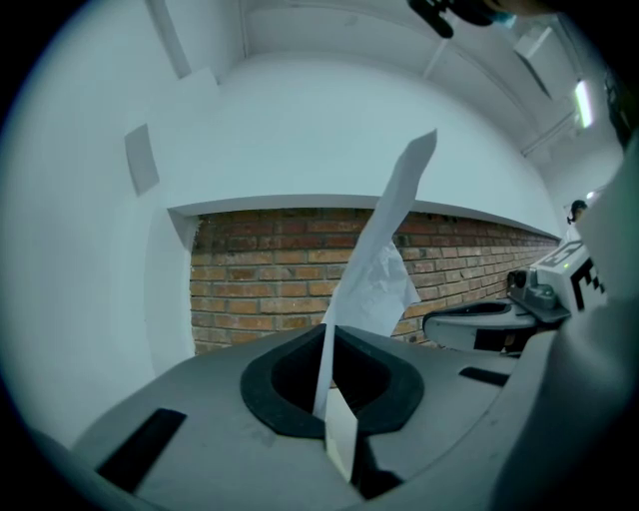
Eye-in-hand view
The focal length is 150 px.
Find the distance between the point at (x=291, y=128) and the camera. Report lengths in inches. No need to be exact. 18 inches
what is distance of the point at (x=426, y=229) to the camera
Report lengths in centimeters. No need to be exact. 60 centimeters
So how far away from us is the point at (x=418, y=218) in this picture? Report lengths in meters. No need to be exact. 0.61 meters
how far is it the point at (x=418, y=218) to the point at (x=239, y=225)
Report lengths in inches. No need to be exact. 30 inches
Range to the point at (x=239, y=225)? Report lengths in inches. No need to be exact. 21 inches
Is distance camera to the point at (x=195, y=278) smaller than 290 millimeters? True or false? False
